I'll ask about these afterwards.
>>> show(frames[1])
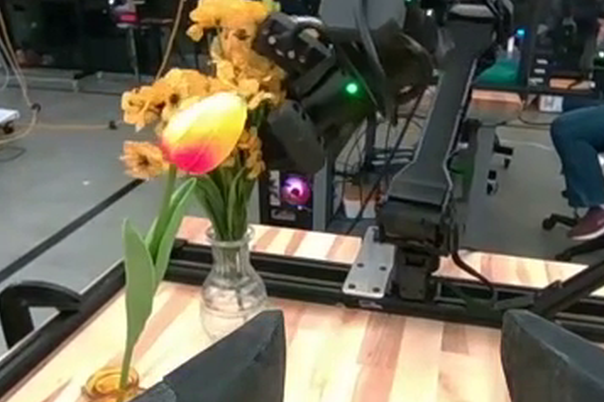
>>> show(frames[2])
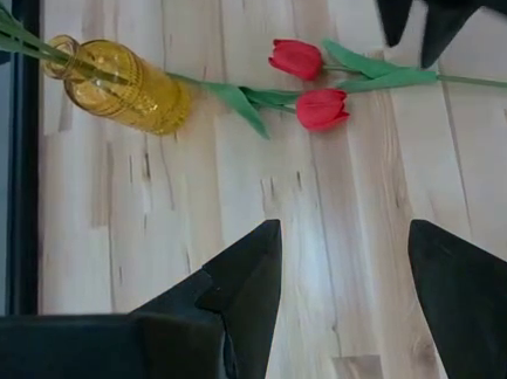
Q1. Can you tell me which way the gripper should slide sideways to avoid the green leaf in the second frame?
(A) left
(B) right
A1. (A) left

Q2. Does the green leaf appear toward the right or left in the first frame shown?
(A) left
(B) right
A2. (A) left

